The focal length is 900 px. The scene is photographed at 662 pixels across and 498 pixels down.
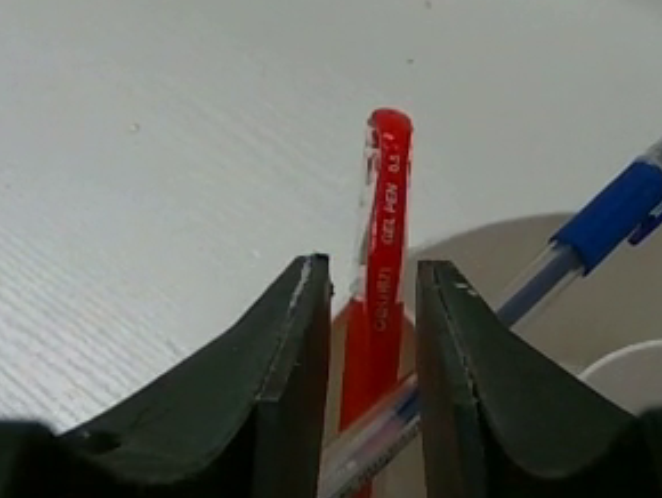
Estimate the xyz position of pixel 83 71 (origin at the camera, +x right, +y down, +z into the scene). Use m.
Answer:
(-0.090, -0.064, 0.325)

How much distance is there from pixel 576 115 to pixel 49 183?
0.19 m

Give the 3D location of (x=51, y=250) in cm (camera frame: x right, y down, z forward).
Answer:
(-8.7, 0.0, 28.5)

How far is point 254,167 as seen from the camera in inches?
12.18

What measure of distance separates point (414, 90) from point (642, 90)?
92 mm

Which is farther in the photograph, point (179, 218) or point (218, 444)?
point (179, 218)

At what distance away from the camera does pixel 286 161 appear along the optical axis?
12.30 inches

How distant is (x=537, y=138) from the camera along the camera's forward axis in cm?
32.8

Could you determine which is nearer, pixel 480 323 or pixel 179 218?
pixel 480 323

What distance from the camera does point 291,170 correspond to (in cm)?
31.1

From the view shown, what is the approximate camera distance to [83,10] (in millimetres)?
342

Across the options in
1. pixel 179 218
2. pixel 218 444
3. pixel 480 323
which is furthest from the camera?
pixel 179 218

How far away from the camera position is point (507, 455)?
0.223 feet

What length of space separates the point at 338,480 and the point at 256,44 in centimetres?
22.3

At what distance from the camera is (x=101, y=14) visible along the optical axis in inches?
13.45

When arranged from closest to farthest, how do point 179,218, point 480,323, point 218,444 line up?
point 218,444 < point 480,323 < point 179,218

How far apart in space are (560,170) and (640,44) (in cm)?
8.1

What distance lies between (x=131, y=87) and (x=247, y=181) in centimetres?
5.9

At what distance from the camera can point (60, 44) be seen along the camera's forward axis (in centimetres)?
33.2

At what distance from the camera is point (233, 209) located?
300 mm

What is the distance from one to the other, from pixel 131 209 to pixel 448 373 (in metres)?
0.21

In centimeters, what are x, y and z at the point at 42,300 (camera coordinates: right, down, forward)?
(-8.6, 1.5, 27.7)
